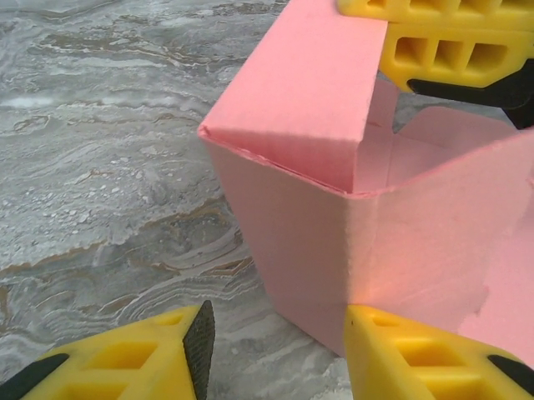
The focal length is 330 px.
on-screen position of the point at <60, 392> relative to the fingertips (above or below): below
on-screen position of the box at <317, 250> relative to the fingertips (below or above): above
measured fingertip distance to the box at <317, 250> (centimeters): 2.6
